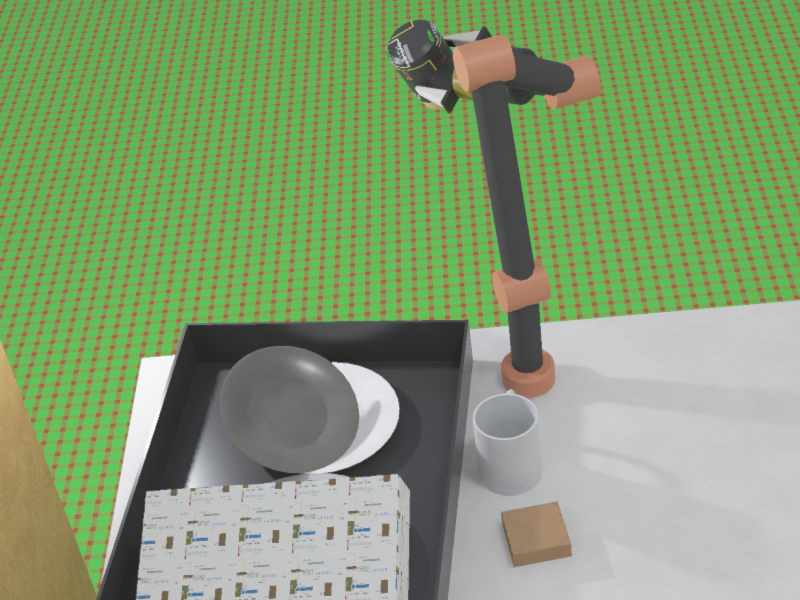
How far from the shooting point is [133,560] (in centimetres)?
188.2

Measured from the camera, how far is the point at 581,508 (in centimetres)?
188.5

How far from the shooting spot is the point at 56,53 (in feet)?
14.303

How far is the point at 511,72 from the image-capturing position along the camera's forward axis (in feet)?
5.947

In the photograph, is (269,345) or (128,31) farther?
(128,31)

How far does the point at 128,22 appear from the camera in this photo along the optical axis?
4452 mm

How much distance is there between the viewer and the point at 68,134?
4.022 metres

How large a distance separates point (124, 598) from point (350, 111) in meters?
2.285

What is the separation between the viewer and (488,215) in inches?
139.78

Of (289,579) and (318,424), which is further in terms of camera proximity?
(318,424)

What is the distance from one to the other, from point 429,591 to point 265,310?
1636 millimetres

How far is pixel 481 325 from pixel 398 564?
5.313 ft

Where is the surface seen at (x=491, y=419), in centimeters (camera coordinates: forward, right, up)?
(192.9, 11.7, -15.2)

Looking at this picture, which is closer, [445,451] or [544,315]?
[445,451]

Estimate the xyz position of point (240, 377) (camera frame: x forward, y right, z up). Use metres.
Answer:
(1.999, -0.211, -0.102)

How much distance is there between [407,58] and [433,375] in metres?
0.434

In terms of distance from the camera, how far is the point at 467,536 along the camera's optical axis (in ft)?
6.138
